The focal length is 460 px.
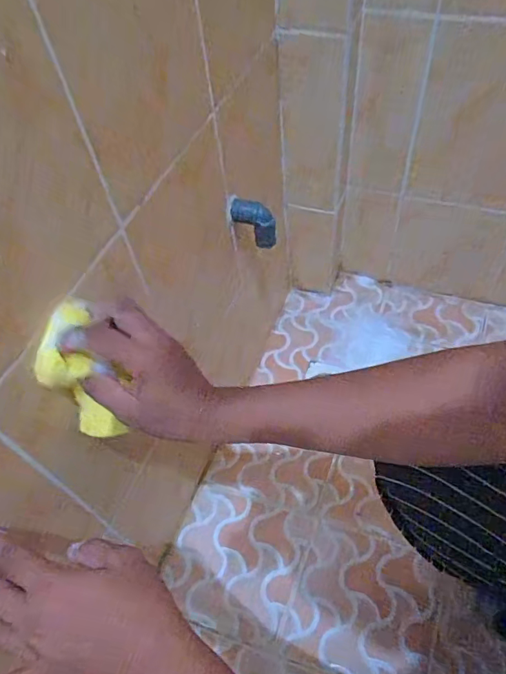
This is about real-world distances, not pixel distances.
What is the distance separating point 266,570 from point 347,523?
142 mm

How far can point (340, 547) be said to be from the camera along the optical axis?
64.7 centimetres

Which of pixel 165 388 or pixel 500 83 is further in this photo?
pixel 500 83

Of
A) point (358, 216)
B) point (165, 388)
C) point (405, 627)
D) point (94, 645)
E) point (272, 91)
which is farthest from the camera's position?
point (358, 216)

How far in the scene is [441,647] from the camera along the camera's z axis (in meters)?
0.54

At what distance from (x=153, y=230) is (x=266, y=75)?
1.019ft

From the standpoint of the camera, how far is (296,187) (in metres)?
0.85

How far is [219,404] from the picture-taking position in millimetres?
366

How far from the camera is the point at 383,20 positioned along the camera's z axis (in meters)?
0.67

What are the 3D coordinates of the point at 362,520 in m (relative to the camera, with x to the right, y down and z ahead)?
(0.169, 0.284, 0.662)

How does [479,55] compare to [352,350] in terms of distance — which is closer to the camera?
[479,55]

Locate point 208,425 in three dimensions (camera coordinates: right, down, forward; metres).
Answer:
(-0.034, 0.074, 0.368)

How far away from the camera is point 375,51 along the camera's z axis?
689 millimetres

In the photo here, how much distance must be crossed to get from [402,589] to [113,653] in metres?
0.48

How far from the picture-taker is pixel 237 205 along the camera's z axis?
644mm

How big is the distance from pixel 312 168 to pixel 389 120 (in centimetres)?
13.7

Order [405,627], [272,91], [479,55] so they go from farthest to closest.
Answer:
[272,91]
[479,55]
[405,627]

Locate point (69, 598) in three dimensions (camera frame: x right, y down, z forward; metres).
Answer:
(-0.116, 0.167, 0.276)

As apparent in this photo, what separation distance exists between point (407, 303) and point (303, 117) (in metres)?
0.41

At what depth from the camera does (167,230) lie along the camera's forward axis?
35.11 inches

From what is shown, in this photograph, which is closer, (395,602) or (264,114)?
(395,602)

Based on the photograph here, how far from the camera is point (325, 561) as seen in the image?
63.7 cm

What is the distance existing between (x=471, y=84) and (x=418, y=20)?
0.11 m
